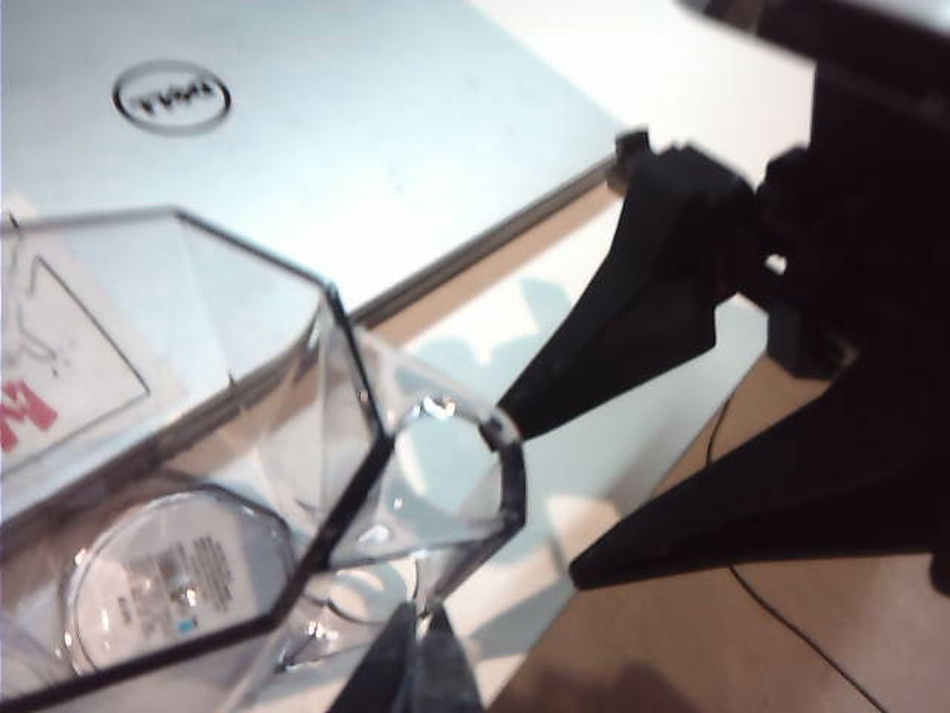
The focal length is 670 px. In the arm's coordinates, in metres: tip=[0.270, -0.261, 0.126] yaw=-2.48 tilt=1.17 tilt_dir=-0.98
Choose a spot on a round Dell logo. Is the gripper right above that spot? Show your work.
Round Dell logo: pixel (171, 97)
Going straight down, the gripper lands: below the picture
Gap right in the picture ≈ -0.101 m
Gap up in the picture ≈ 0.199 m
Picture right, in the arm's axes = (cos(yaw), sin(yaw)) = (cos(-2.48), sin(-2.48)) = (-0.789, -0.614)
Picture up, in the arm's axes = (-sin(yaw), cos(yaw)) = (0.614, -0.789)
Move = gap right · picture right + gap up · picture up = -0.101 · (-0.789, -0.614) + 0.199 · (0.614, -0.789) = (0.202, -0.095) m
New position = tip + move = (0.270, -0.261) + (0.202, -0.095) = (0.472, -0.356) m
Length of the move = √(0.202² + (-0.095)²) = 0.223 m
Lined up (within 0.02 m)? 0.223 ≥ 0.02, so no
